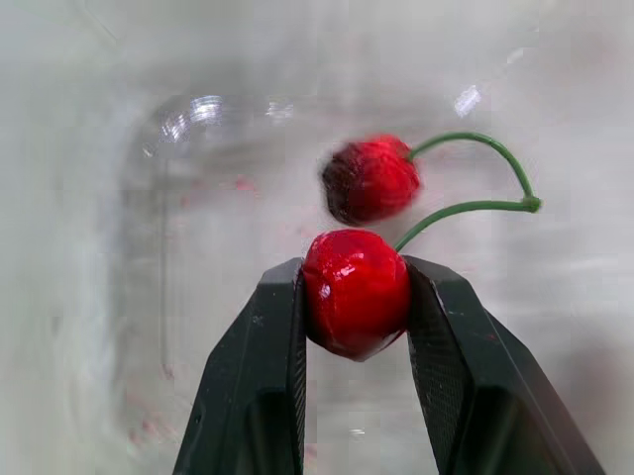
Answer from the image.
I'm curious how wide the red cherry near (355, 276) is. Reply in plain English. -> Edge to edge, the red cherry near (355, 276) spans 1in.
